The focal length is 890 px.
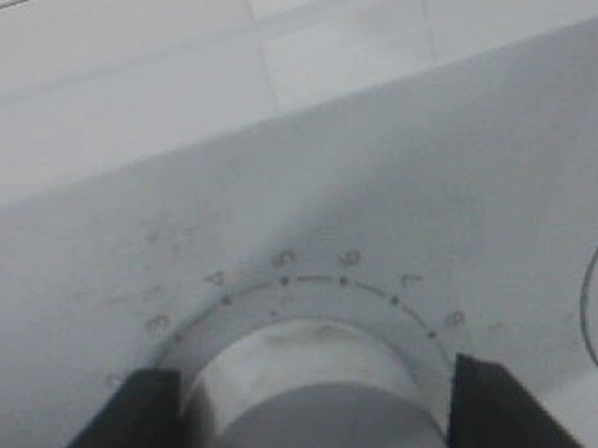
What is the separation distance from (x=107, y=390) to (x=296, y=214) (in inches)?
1.40

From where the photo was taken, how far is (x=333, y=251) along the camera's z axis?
0.402 feet

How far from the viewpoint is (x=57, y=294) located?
0.388 feet

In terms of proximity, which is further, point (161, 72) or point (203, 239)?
point (161, 72)

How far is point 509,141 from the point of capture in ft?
0.402

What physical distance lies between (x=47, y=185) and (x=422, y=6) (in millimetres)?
83

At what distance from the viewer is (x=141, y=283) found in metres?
0.120

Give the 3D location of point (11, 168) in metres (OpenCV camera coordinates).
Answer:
(-0.042, -0.008, 0.130)

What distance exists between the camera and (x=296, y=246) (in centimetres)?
12.2

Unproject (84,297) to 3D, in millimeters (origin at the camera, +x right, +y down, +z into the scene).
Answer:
(-29, 10, 119)

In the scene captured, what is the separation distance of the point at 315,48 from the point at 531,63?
45 mm

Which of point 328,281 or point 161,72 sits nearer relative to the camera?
point 328,281

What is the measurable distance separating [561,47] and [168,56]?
95 millimetres

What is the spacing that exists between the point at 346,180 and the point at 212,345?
30 millimetres

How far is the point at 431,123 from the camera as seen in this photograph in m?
0.120

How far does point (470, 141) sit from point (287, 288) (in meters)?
0.033

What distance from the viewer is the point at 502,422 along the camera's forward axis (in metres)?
0.100

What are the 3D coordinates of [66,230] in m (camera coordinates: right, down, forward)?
(-0.030, 0.001, 0.116)

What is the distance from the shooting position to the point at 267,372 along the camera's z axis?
0.376 ft

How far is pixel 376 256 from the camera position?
124mm
